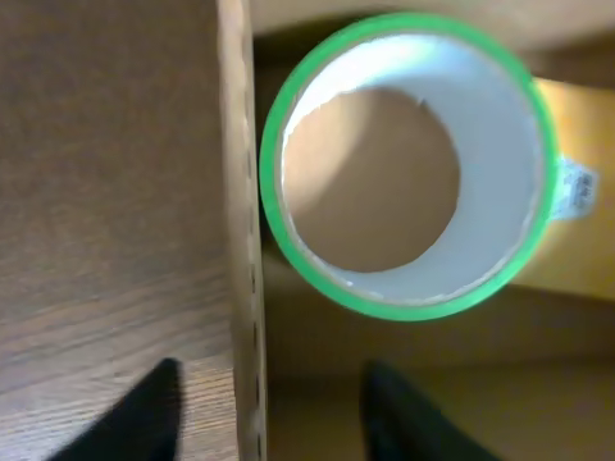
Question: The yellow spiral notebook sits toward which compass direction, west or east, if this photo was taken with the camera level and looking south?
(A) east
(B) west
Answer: (B) west

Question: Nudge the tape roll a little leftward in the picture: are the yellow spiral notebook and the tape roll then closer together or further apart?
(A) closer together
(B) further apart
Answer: (B) further apart

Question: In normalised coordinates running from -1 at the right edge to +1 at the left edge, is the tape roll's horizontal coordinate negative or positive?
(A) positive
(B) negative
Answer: (B) negative

